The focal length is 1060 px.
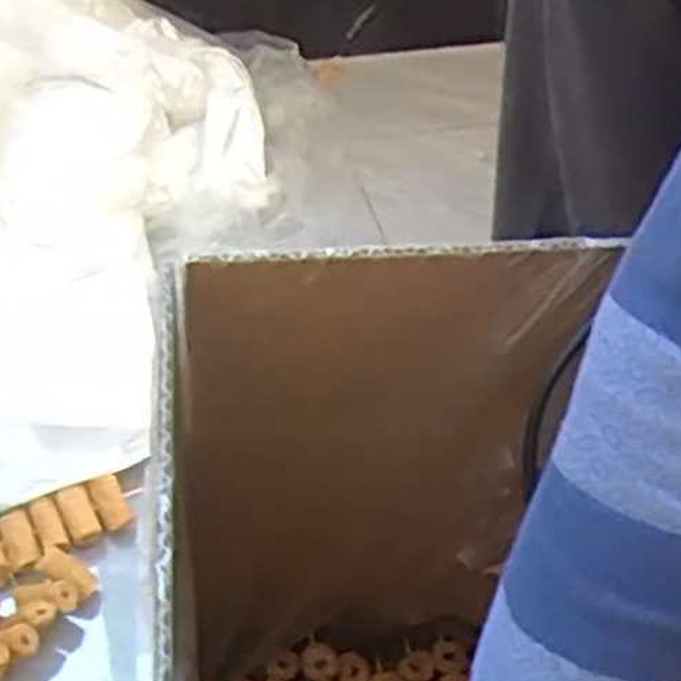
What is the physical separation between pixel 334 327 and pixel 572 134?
0.14m

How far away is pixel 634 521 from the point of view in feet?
0.92

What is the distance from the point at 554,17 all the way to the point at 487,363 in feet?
0.47

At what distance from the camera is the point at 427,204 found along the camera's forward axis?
90.5 centimetres

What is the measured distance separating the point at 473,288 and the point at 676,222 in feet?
0.38

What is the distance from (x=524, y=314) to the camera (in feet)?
1.28

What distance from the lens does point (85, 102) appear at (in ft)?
2.53

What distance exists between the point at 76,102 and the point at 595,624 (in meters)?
0.59

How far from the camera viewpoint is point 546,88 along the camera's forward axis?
458 mm

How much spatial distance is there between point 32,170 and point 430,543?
0.41 metres

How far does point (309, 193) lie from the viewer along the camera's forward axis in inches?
33.67

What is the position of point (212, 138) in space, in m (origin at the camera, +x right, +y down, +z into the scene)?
(-0.100, -0.156, 0.836)

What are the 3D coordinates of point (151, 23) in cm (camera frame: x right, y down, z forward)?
(-15.4, -25.5, 87.6)

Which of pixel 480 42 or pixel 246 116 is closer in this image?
pixel 246 116

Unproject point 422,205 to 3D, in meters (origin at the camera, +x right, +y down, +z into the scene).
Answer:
(0.067, -0.111, 0.902)

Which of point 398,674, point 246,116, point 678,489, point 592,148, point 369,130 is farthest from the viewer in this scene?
point 369,130

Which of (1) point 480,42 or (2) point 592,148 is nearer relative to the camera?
(2) point 592,148

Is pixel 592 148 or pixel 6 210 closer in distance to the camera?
pixel 592 148

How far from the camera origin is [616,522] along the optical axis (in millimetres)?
282

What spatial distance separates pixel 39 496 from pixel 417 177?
43.9 centimetres

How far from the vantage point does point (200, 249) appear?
0.80 metres

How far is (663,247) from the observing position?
277 millimetres

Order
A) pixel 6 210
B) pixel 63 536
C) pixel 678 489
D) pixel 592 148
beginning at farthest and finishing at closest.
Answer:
1. pixel 6 210
2. pixel 63 536
3. pixel 592 148
4. pixel 678 489
